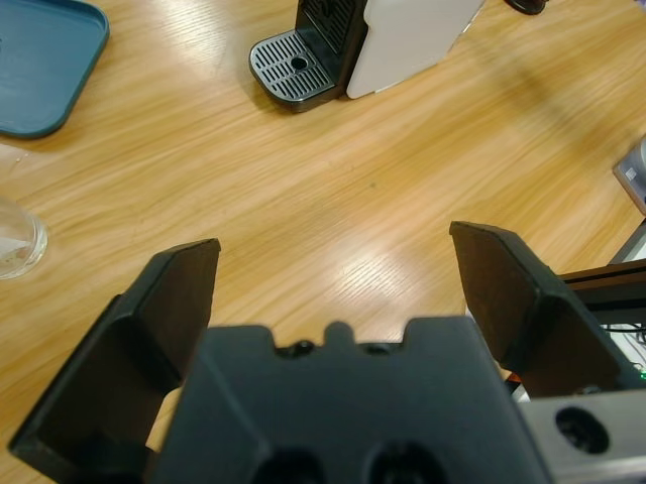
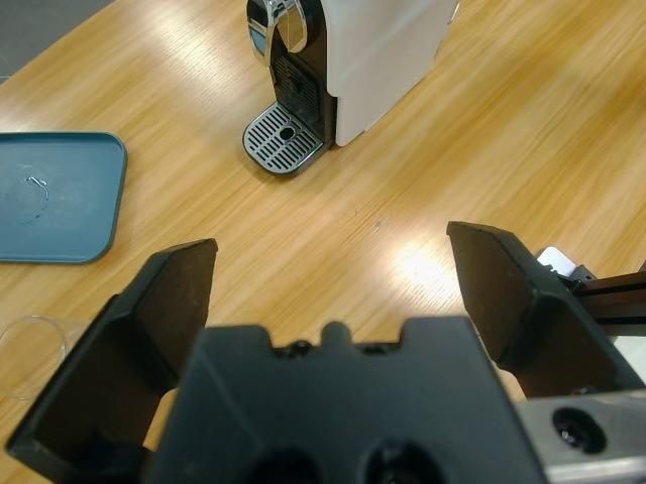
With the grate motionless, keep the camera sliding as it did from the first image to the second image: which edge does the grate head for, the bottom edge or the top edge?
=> The bottom edge.
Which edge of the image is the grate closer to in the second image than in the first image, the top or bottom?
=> Bottom.
